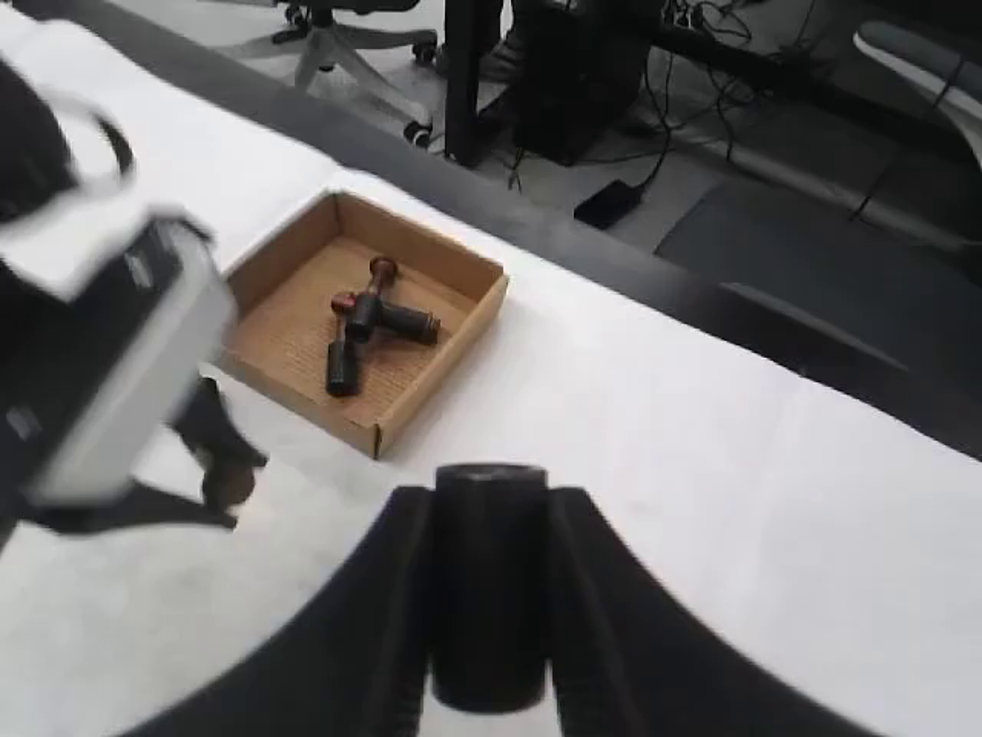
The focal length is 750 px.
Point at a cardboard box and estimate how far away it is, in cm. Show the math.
Position in the image: (318, 260)
Edges: (252, 255), (450, 369)
Apparent span = √((450 - 252)² + (369 - 255)²) = 228 px
Physical span ≈ 15.5 cm
Depth = focal length · physical span / apparent span = 750 · 15.5 / 228 = 51.0 cm
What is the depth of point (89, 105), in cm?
64.1
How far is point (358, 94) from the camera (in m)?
1.828
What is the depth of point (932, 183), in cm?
183.4
